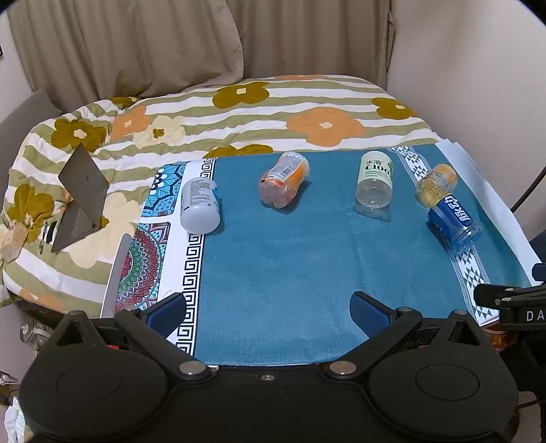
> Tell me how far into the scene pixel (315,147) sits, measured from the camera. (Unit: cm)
81.2 cm
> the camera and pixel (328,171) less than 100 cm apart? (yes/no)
Yes
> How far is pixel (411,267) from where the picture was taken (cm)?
33.9 cm
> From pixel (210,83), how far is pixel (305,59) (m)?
0.567 m
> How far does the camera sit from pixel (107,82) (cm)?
108.3 cm
